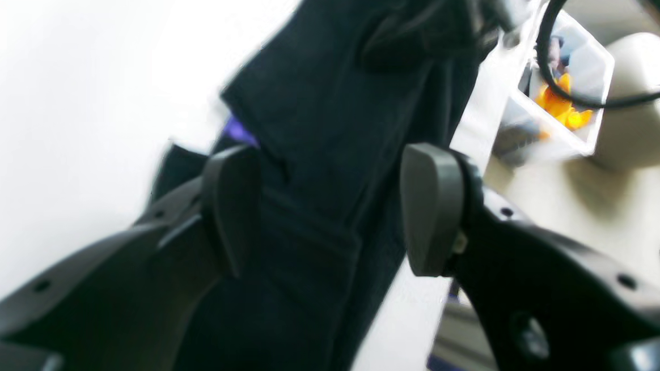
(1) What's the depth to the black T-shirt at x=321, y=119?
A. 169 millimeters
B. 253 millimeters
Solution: B
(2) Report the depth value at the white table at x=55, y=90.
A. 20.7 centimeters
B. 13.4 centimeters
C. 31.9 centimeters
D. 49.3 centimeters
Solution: A
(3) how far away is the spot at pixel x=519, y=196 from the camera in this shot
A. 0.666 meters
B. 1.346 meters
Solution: B
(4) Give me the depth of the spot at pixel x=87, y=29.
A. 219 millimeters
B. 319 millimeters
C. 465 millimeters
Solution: A
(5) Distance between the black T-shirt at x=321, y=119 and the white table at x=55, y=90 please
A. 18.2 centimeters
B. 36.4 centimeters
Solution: A
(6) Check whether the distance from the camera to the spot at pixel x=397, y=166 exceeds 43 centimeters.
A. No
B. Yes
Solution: A
